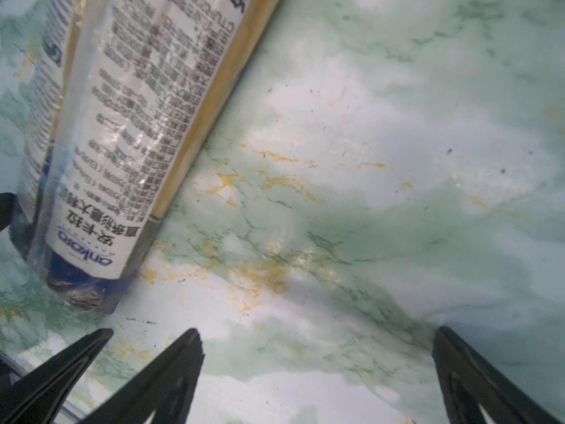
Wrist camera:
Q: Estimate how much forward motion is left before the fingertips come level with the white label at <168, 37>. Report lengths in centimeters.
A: 3.3 cm
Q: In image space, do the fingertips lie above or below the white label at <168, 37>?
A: below
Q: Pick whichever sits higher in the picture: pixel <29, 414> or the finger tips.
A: the finger tips
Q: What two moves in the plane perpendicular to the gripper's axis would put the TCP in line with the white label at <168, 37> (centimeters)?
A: left by 4.8 cm and up by 10.0 cm
